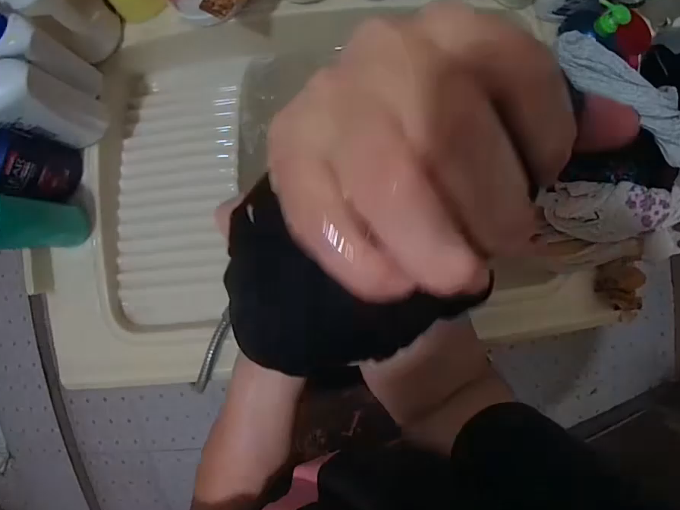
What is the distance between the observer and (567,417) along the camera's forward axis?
126.4 cm

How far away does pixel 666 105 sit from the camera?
0.446m

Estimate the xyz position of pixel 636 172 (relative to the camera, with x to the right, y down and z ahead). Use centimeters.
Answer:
(39.3, -11.6, 52.9)

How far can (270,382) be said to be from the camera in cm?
36.9

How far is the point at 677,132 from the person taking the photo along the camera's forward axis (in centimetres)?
45.3

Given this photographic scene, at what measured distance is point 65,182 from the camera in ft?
1.739

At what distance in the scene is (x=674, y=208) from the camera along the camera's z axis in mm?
476

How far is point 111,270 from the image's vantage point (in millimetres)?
577

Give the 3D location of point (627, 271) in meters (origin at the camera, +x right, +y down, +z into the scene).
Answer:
(0.365, 0.021, 0.517)

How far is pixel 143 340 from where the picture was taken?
1.851 feet

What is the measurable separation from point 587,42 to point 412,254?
48.1cm

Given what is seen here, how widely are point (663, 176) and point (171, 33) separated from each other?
0.748 metres

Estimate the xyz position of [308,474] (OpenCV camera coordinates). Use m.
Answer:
(-0.029, 0.159, 0.317)

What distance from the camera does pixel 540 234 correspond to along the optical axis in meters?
0.525
